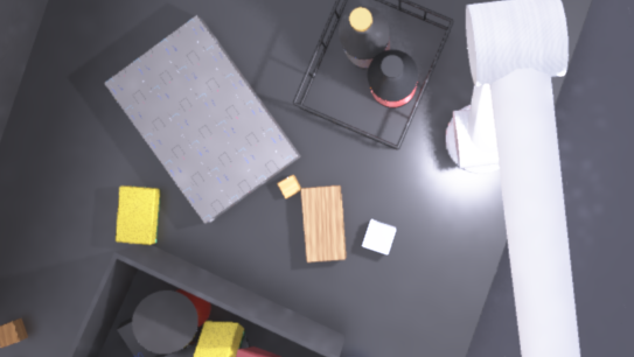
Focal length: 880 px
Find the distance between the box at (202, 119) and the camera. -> 4.8 feet
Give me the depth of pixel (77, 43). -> 5.1 feet
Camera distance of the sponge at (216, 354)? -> 4.6 feet
